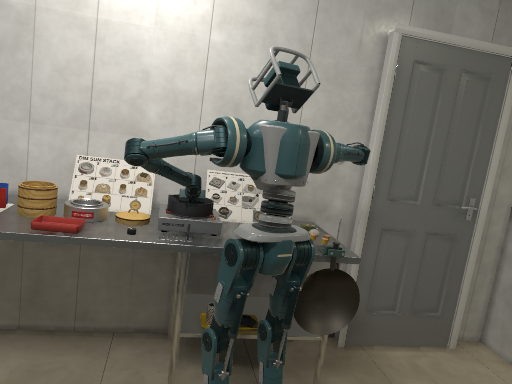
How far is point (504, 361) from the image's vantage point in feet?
9.296

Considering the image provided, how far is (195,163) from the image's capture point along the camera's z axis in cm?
242.7

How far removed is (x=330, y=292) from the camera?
204.2cm

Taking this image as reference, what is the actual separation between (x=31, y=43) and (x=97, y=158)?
2.207 feet

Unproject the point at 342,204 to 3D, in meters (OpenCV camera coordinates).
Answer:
(0.560, 0.081, 2.663)

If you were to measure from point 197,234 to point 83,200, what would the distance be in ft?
1.978

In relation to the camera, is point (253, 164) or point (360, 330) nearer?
point (253, 164)

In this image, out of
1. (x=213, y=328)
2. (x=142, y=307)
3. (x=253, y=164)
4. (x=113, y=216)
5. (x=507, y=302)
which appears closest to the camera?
(x=253, y=164)

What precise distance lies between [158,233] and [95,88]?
0.929 m

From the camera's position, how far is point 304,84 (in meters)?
2.471

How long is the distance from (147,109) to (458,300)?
2414 millimetres

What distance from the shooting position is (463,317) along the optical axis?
3.021 metres

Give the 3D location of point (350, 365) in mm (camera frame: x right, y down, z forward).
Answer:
(577, 1059, 2512)

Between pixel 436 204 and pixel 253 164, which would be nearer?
pixel 253 164

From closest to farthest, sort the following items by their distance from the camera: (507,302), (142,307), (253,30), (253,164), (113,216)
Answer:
(253,164) < (113,216) < (253,30) < (142,307) < (507,302)

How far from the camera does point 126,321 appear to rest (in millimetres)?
2519

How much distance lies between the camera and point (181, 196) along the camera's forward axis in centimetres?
176.5

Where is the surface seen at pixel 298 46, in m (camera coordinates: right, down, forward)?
(0.250, -0.857, 2.422)

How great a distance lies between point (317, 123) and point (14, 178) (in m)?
1.755

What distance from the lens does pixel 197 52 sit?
7.599ft

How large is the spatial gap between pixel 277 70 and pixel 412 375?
206.8cm

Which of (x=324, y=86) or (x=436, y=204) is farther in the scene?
(x=436, y=204)

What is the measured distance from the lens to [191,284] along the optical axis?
8.394 feet
